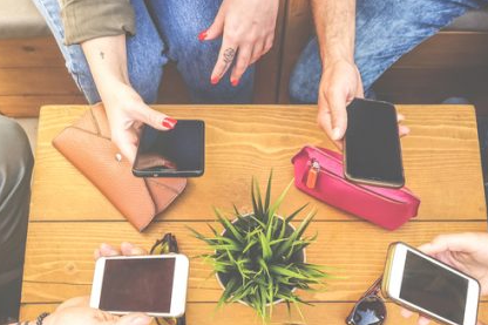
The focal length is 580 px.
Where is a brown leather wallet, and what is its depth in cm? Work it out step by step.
Location: (115, 171)
Edges: (68, 127), (160, 212)
Span in the image = √((160 − 68)² + (212 − 127)²) = 125 px
Physical span ≈ 20.6 cm
Depth = focal length × physical span / span in the image = 580 × 20.6 / 125 = 95.6 cm
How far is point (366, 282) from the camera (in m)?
0.929
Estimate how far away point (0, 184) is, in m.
1.099
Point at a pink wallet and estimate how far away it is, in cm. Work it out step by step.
Location: (351, 194)
Edges: (292, 161), (412, 217)
Span in the image = √((412 − 292)² + (217 − 161)²) = 132 px
Physical span ≈ 20.8 cm
Depth = focal length × physical span / span in the image = 580 × 20.8 / 132 = 91.4 cm
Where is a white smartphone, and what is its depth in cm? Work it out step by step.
Location: (141, 285)
Edges: (93, 286), (185, 284)
Span in the image = √((185 − 93)² + (286 − 284)²) = 92 px
Physical span ≈ 12.9 cm
Depth = focal length × physical span / span in the image = 580 × 12.9 / 92 = 81.3 cm
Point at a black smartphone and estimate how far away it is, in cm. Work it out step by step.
Location: (373, 144)
Edges: (366, 100), (380, 185)
Span in the image = √((380 − 366)² + (185 − 100)²) = 86 px
Physical span ≈ 13.6 cm
Depth = focal length × physical span / span in the image = 580 × 13.6 / 86 = 91.7 cm
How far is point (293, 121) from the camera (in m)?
1.025
